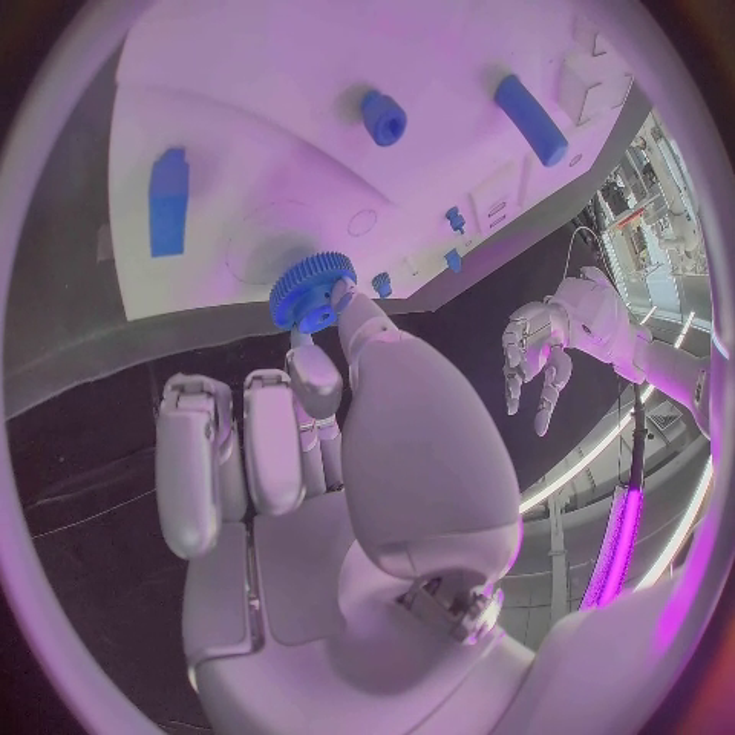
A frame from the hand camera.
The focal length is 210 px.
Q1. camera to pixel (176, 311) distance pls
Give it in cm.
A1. Around 11.0 centimetres

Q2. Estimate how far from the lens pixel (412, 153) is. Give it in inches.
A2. Around 3.8 inches

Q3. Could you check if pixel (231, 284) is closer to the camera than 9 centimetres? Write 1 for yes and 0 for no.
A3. 0

